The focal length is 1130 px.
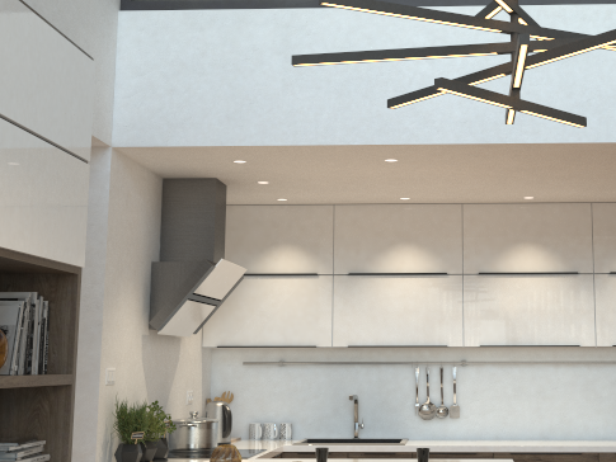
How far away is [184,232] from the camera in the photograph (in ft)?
21.5

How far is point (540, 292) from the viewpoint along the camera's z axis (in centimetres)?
733

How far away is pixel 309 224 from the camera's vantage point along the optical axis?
7594 mm

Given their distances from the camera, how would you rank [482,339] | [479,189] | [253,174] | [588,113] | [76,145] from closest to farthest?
1. [76,145]
2. [588,113]
3. [253,174]
4. [479,189]
5. [482,339]

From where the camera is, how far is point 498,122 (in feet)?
17.7

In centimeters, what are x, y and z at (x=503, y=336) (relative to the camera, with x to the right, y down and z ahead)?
(128, 69, 733)

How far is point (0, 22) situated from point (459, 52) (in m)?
1.44

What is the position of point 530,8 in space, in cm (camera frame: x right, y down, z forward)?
(110, -110, 545)

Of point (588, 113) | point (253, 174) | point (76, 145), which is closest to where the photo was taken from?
point (76, 145)

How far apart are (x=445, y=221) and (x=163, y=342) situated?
6.70 feet

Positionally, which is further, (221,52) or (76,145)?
(221,52)

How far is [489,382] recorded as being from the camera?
7.63 meters

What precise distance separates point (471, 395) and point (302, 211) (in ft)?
5.53

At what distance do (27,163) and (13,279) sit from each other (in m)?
0.72

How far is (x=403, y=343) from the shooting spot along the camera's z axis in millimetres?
7418

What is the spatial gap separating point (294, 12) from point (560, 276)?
2.81 m

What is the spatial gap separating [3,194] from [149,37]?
93.1 inches

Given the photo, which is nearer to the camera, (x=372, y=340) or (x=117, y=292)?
(x=117, y=292)

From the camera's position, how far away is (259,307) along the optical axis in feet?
24.9

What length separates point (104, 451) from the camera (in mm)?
5623

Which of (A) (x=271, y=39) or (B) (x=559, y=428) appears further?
(B) (x=559, y=428)

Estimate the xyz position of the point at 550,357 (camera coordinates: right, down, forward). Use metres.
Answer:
(1.64, 0.86, 7.59)

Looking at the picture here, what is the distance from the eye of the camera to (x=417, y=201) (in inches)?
291
